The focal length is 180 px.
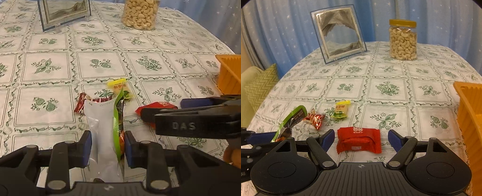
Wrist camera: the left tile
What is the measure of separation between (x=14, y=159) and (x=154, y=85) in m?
0.262

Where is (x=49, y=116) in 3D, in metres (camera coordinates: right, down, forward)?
(-0.093, 0.025, 0.217)

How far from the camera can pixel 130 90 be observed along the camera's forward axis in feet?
0.928

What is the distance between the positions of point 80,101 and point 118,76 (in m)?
0.090

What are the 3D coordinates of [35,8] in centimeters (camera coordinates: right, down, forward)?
(-27.6, -29.5, 47.2)

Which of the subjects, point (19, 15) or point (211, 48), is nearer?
point (19, 15)

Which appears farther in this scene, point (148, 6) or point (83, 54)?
point (148, 6)

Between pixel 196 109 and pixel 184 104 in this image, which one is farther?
pixel 184 104

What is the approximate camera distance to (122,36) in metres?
0.406

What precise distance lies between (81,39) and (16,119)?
0.766ft

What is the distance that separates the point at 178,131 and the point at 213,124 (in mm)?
37

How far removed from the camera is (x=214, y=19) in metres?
0.845

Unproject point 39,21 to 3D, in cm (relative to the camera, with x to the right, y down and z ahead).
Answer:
(-21.4, -20.3, 40.1)

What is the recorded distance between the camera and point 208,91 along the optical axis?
326mm

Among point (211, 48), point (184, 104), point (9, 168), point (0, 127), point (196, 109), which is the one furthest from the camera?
point (211, 48)

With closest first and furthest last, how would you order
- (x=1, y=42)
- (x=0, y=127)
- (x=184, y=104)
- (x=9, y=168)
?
(x=9, y=168) → (x=0, y=127) → (x=184, y=104) → (x=1, y=42)

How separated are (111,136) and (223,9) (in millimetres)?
1021

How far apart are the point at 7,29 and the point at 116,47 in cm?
27.9

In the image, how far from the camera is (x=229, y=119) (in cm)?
11.9

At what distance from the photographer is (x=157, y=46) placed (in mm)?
405

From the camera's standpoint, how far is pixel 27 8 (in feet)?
1.495

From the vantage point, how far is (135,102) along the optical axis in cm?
26.7

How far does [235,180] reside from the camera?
0.057 metres
